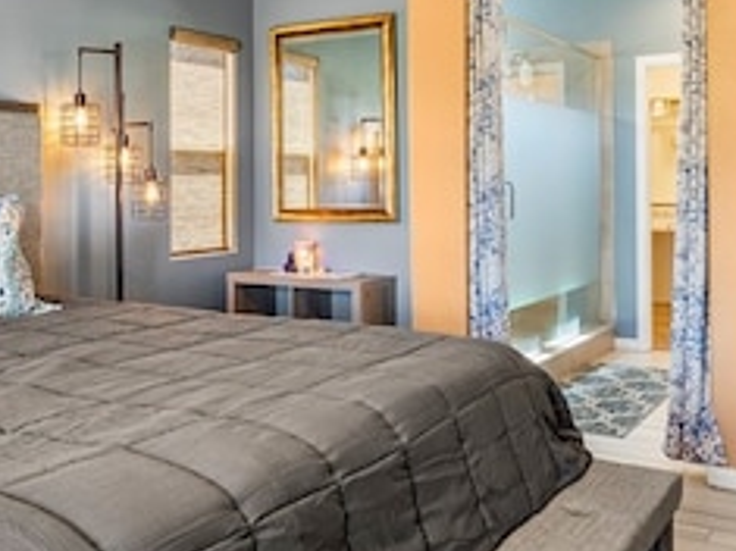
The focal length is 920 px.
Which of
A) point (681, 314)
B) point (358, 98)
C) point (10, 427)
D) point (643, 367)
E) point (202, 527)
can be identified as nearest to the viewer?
point (202, 527)

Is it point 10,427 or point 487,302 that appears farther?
point 487,302

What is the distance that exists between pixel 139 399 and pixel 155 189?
2.36m

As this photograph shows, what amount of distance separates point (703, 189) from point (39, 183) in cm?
271

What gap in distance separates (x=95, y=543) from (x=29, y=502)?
121 millimetres

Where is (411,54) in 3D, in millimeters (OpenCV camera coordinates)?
(200, -1098, 4537)

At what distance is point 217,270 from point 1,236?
1.92 meters

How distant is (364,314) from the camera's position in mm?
4536

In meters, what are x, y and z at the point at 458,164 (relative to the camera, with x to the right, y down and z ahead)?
(0.41, -0.54, 4.48)

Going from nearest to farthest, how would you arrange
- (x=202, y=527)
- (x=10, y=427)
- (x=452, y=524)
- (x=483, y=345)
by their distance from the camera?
(x=202, y=527)
(x=10, y=427)
(x=452, y=524)
(x=483, y=345)

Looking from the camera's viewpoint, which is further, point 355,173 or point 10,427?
point 355,173

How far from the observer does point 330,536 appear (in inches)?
64.7

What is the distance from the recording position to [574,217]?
663 centimetres

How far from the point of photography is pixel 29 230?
11.8ft

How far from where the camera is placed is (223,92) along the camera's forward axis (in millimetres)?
4859

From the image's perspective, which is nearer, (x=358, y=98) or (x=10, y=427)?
(x=10, y=427)

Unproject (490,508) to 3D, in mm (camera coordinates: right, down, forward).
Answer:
(249, 495, 2126)

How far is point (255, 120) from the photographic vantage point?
5.04 m

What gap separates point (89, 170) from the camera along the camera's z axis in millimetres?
3979

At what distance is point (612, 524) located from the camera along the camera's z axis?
2.24m

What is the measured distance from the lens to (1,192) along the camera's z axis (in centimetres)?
344

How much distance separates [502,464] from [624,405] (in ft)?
10.6

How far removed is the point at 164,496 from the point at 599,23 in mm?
6048
